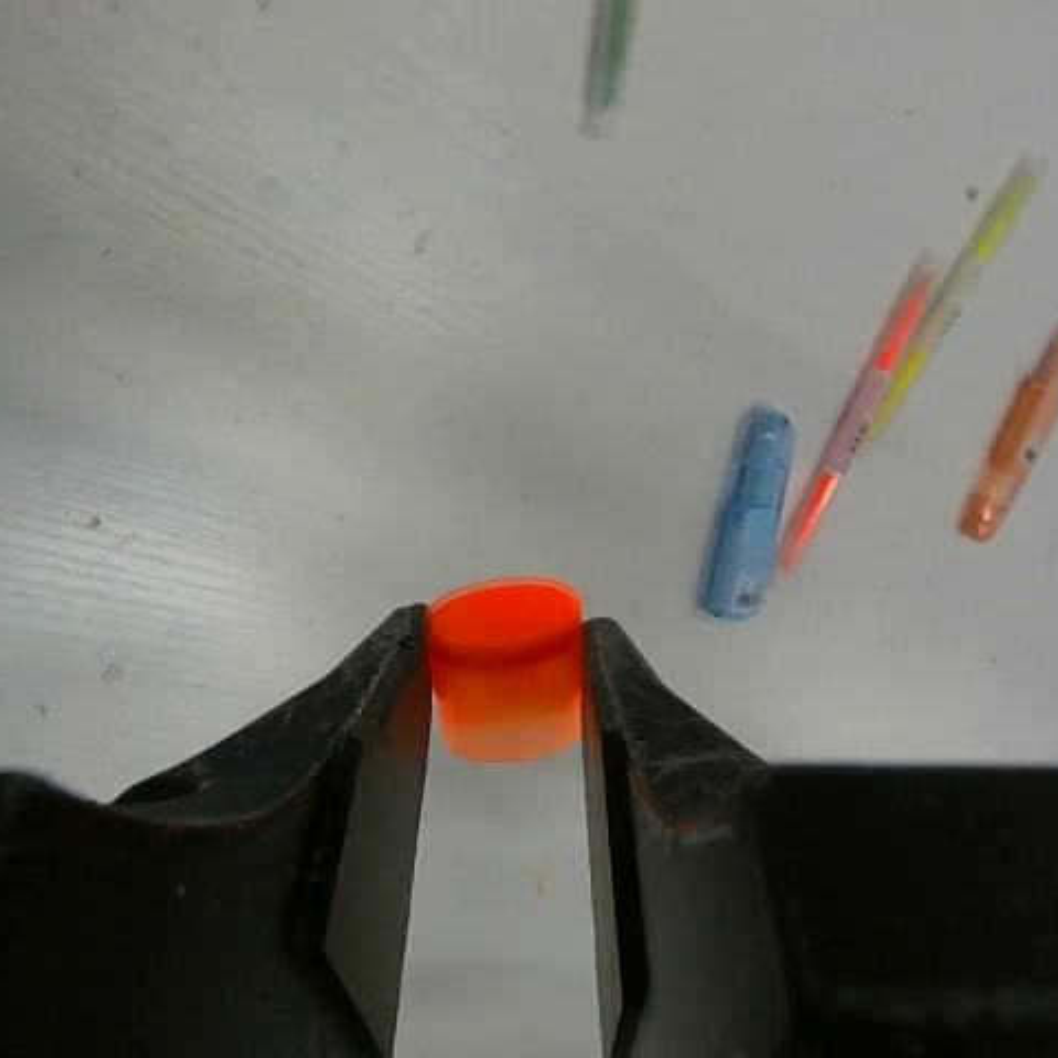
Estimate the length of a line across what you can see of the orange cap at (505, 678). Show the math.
True size: about 3.1 cm
Opposite edges: (502, 581), (508, 762)
Size in pixels = sqrt((508 - 502)^2 + (762 - 581)^2) = 181 px
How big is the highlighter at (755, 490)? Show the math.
True size: about 8.6 cm
Opposite edges: (729, 620), (772, 408)
Size in pixels = sqrt((772 - 729)^2 + (620 - 408)^2) = 216 px
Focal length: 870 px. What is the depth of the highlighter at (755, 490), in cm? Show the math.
Distance from the camera = focal length * true size / size in pixels = 870 * 8.6 / 216 = 34.6 cm
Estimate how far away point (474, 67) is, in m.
0.24
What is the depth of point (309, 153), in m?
0.23
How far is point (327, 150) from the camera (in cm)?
23.0
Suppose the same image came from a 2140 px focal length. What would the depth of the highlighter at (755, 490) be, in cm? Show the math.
Distance from the camera = focal length * true size / size in pixels = 2140 * 8.6 / 216 = 85.2 cm
